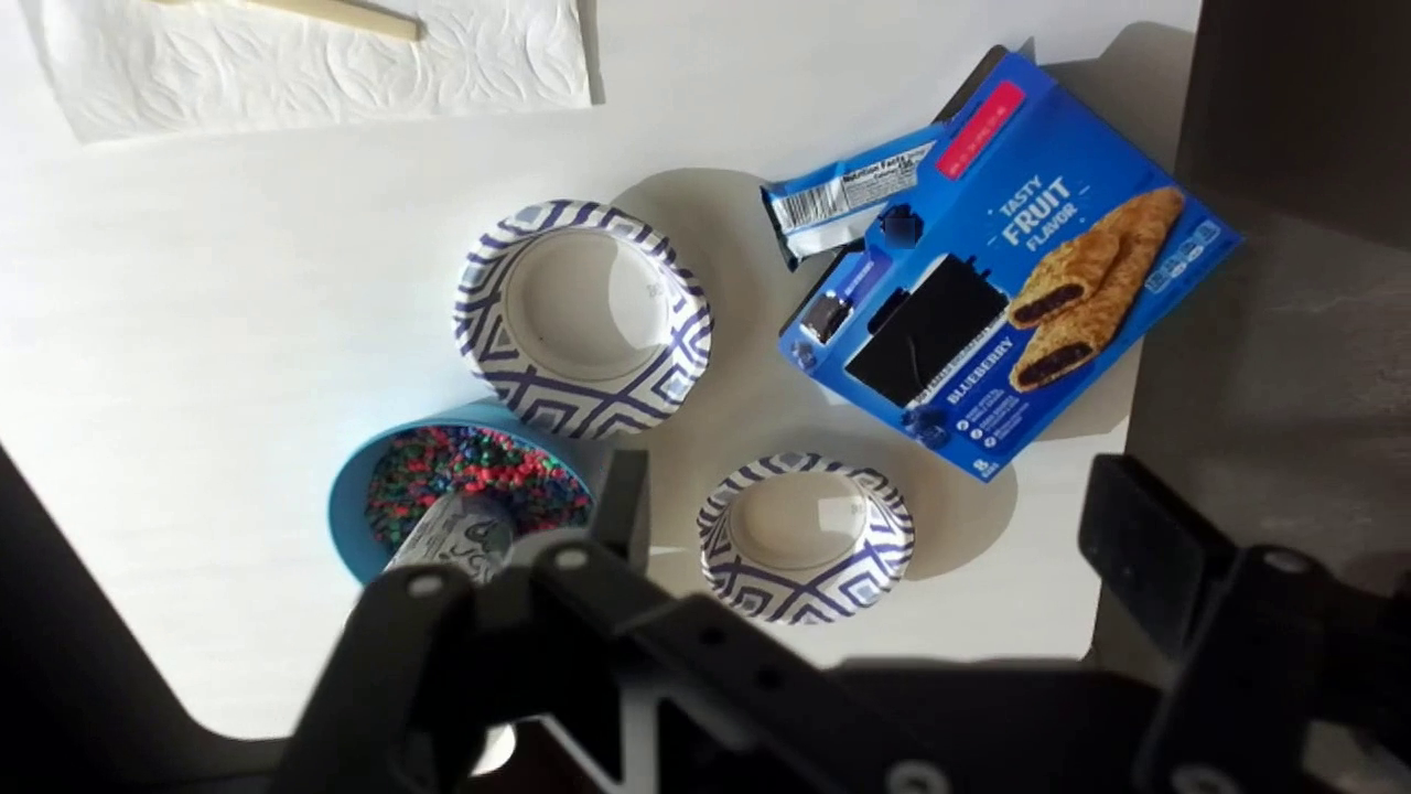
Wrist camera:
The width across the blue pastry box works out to 19.6 cm.
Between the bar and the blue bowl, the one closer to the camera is the bar.
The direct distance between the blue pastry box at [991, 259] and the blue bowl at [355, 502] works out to 40.9 cm.
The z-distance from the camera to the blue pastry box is 43.0 cm.
